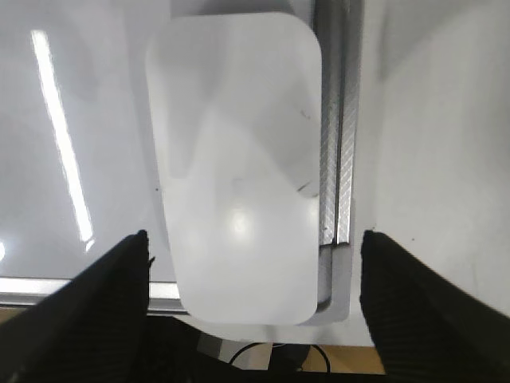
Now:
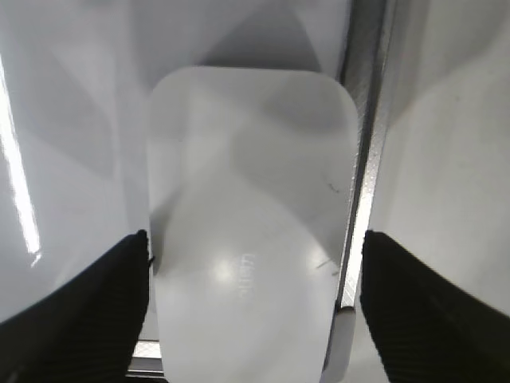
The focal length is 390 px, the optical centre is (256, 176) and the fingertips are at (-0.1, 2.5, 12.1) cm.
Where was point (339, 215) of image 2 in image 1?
[313, 139]
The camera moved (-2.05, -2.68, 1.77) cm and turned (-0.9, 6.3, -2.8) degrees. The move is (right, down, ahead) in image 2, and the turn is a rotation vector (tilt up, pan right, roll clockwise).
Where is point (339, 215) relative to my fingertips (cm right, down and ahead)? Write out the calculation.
Match in image 1: (313, 139)
Lens distortion: small
With the camera's turn undone = (313, 139) rotated by (0.9, -6.3, 2.8) degrees = (272, 135)
Disparity in y = 135 - 215 = -80 px
Pixels from centre = 135 - 176 = -41 px
Depth = (focal length * move down - pixels from centre * move ahead) / disparity = (390 * (-2.68) - (-41) * 1.77) / (-80) = (-1045.2 - (-72.57)) / (-80) = -972.63 / (-80) = 12.2 cm
Right of the camera = (x - centre x) * depth / focal length = (339 - 256) * 12.2 / 390 = 2.6 cm
Down from the camera = (y - centre y) * depth / focal length = (215 - 176) * 12.2 / 390 = 1.2 cm
From the fingertips = (right, down, depth) - fingertips = (2.6, 1.2, 12.2) - (-0.1, 2.5, 12.1) = (2.7, -1.3, 0.1) cm
Between the fingers? maybe
